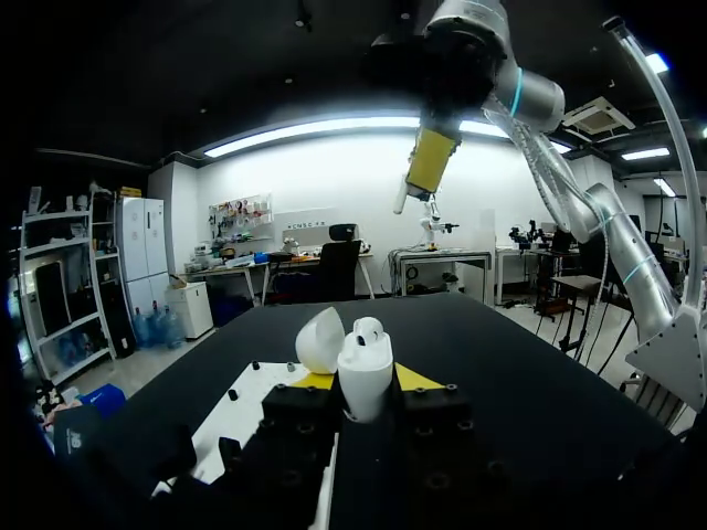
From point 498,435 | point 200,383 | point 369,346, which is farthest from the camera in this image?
point 200,383

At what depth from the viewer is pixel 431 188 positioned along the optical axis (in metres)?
0.14

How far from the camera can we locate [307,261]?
2.54 m

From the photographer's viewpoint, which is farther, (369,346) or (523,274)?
(523,274)

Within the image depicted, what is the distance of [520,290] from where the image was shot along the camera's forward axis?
3.17 meters

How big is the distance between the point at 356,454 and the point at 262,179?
3565 mm

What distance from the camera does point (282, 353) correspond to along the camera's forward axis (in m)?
0.38

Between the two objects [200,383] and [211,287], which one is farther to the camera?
[211,287]

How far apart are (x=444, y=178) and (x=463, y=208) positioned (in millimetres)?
501

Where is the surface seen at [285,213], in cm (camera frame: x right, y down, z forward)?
(-116.7, -89.5, 300.6)

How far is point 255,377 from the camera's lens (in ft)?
0.94

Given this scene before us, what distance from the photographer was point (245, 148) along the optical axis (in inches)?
113.04

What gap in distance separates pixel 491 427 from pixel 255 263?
2886 millimetres

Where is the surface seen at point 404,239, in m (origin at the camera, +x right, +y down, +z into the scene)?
(0.468, -0.521, 3.062)

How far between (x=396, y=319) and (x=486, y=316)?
0.21m

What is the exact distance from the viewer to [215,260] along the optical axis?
272.2 centimetres

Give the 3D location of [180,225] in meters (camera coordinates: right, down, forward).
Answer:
(-2.862, -0.792, 2.606)

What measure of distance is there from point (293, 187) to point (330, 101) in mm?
1323

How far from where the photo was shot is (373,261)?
10.178 ft

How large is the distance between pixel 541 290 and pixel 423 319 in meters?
2.92

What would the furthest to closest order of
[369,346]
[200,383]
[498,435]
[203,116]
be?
[203,116]
[200,383]
[498,435]
[369,346]

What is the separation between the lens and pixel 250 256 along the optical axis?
269.5cm

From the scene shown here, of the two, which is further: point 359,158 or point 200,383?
point 359,158
